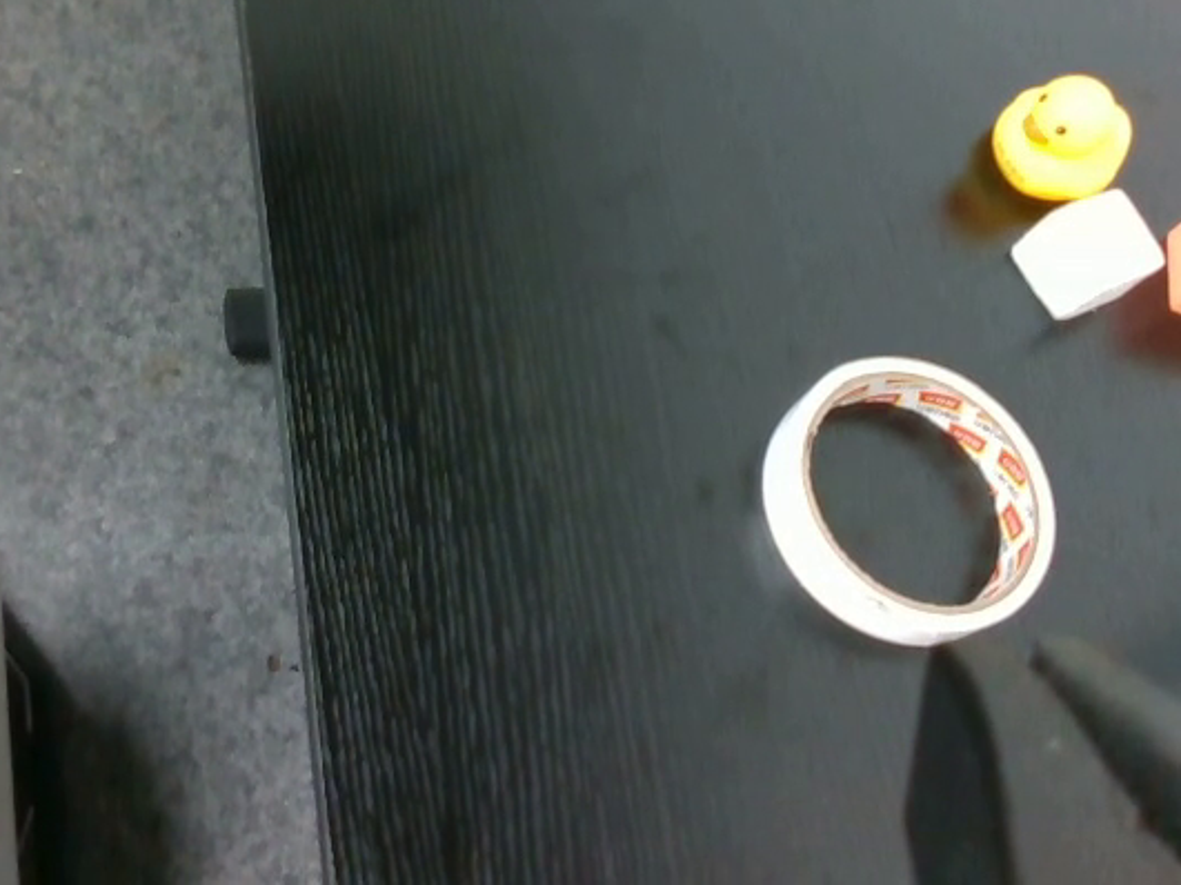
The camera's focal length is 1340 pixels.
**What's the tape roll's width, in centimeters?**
9.1

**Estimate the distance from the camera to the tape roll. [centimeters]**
44.9

